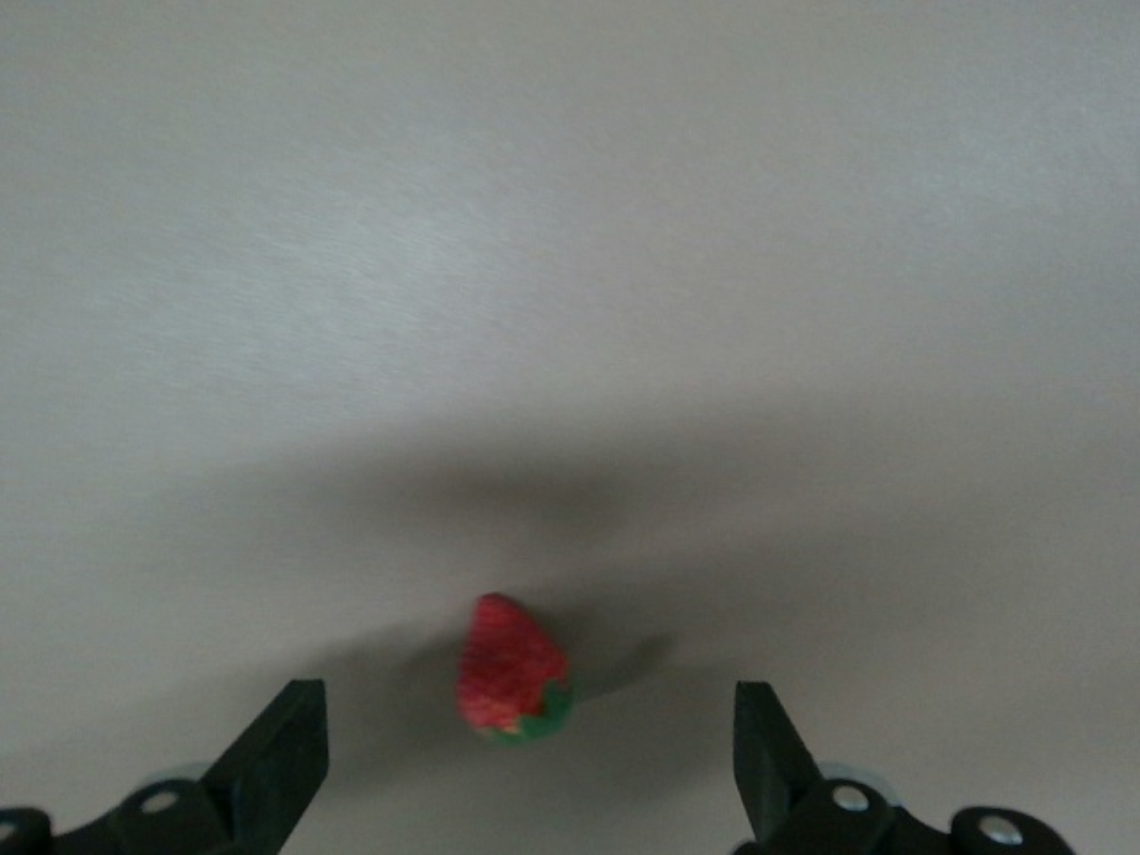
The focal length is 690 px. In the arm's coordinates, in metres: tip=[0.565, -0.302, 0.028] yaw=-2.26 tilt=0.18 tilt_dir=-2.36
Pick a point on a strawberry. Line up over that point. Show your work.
Strawberry: pixel (517, 695)
Going straight down, the gripper lands at: (526, 672)
Error right in the image ≈ -0.003 m
Error up in the image ≈ -0.005 m
Image right, in the arm's axes = (cos(yaw), sin(yaw)) = (cos(-2.26), sin(-2.26)) = (-0.636, -0.772)
Image up, in the arm's axes = (-sin(yaw), cos(yaw)) = (0.772, -0.636)
Move = error right * image right + error up * image up = -0.003 * (-0.636, -0.772) + (-0.005) * (0.772, -0.636) = (-0.002, 0.005) m
Target = tip + move = (0.565, -0.302) + (-0.002, 0.005) = (0.563, -0.297) m
Distance to move = sqrt((-0.002)^2 + 0.005^2) = 0.005 m
Lined up before the move (within 0.02 m)? 0.005 < 0.02, so yes
